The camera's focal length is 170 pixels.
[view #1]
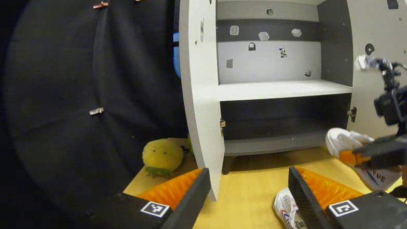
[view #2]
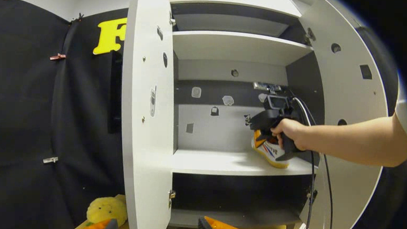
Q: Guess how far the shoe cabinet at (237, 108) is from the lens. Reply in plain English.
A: The depth is 71 cm.
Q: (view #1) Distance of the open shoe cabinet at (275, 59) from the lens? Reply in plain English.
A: Maybe 65 cm.
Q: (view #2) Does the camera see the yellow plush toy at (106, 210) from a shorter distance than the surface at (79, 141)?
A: Yes
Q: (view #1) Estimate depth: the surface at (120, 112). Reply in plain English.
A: About 93 cm from the camera.
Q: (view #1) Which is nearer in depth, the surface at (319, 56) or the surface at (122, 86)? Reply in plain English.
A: The surface at (319, 56) is closer to the camera.
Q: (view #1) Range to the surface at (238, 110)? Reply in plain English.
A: About 74 cm from the camera.
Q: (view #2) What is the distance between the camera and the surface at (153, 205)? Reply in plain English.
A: Looks like 26 cm.
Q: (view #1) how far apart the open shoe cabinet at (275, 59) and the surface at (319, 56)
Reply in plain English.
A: Around 22 cm, point to point.
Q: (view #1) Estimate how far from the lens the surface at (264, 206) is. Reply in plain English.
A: I'd say 39 cm.
